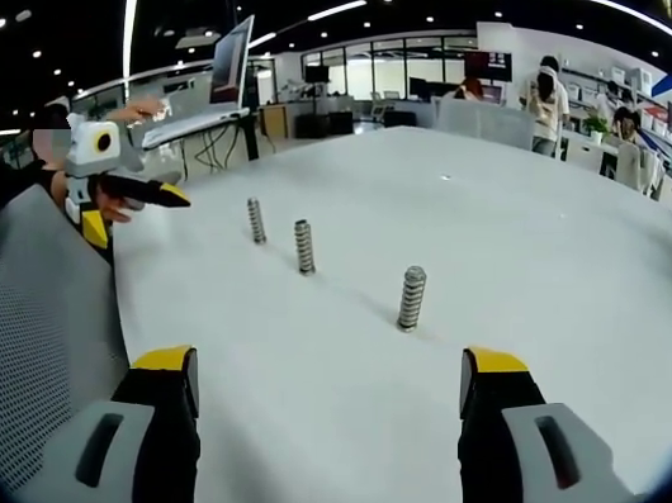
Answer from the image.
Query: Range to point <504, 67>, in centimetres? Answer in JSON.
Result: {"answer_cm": 218.6}
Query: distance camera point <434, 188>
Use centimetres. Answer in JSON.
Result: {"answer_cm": 46.8}
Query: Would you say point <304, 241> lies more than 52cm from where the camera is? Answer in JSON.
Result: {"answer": false}
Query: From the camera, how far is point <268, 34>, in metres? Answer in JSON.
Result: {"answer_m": 4.042}
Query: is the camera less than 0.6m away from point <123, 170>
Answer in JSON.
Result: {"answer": true}
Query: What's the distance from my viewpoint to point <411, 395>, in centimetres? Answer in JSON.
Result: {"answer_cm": 15.7}
